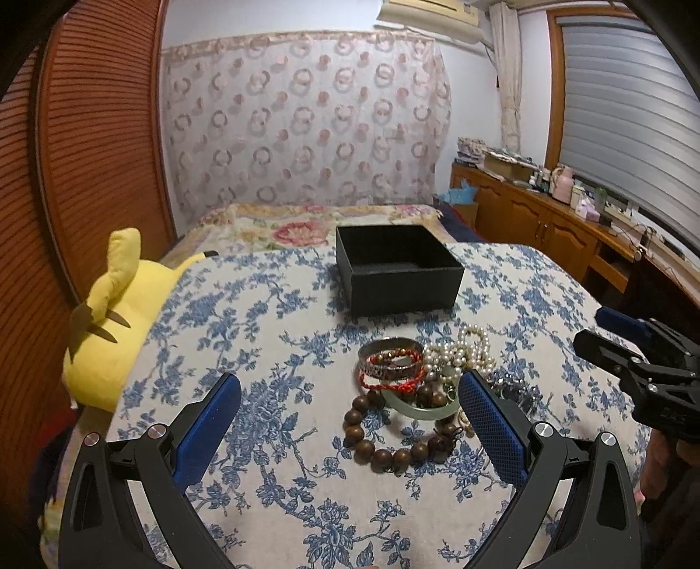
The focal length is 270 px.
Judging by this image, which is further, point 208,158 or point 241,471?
point 208,158

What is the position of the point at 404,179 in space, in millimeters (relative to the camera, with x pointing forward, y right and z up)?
(2098, 462, 1002)

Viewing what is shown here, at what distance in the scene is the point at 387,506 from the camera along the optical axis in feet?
0.458

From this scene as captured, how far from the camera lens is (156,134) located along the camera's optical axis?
80.8 cm

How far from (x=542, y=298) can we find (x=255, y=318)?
0.403 meters

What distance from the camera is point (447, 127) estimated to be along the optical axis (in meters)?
1.850

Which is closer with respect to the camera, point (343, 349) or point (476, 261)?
point (343, 349)

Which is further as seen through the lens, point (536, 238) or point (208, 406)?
point (536, 238)

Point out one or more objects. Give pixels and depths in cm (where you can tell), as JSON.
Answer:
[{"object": "red cord", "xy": [389, 363]}, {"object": "pale green bangle", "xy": [419, 412]}, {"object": "wooden bead bracelet", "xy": [384, 455]}, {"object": "flowered bedspread", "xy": [306, 223], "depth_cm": 127.4}, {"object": "yellow plush toy", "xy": [110, 333]}, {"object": "pearl necklace", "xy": [459, 352]}]

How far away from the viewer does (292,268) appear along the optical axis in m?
0.380

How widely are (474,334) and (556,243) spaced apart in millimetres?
1396

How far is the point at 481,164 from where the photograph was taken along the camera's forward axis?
1.751 m

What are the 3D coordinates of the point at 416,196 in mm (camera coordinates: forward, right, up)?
(2192, 584, 889)

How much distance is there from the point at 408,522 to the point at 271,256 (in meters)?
0.387

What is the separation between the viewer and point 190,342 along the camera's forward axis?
0.836 ft

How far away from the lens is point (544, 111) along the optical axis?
1.265 m

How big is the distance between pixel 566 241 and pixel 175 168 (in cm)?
276.5

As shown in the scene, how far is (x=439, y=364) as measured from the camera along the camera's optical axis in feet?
0.736
